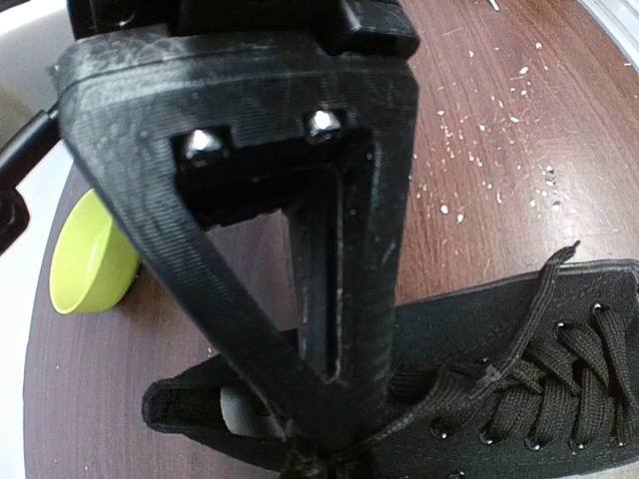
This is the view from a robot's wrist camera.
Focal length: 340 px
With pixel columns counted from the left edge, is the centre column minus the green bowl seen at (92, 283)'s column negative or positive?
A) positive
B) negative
A
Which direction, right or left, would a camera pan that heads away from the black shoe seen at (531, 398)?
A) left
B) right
A
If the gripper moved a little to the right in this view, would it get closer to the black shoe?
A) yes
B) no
A
